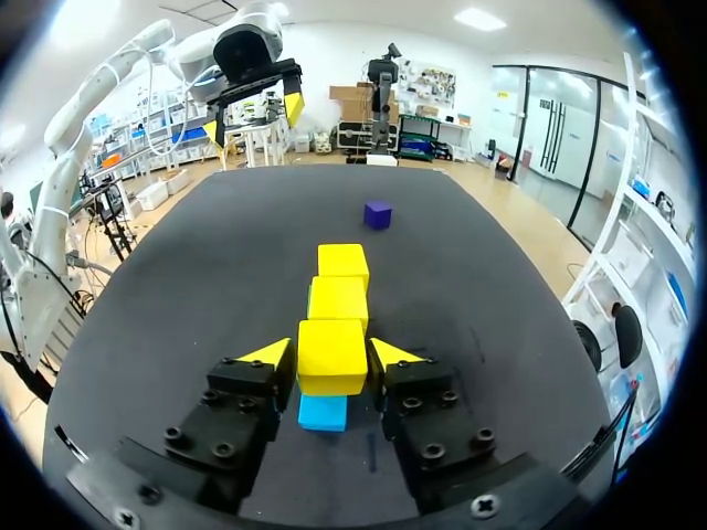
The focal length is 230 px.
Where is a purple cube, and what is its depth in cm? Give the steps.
Pixel: (377, 212)
Edge pixels: (378, 201), (378, 229)
Size in the image = 229 - 201 = 28 px
Actual size: about 4.2 cm
Distance = focal length * actual size / size in the image = 230 * 4.2 / 28 = 34.5 cm
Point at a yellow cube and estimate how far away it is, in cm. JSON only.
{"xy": [333, 369], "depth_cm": 8.7}
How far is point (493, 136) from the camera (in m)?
3.525
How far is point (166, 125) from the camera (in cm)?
300.9
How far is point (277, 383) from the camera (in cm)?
7.0
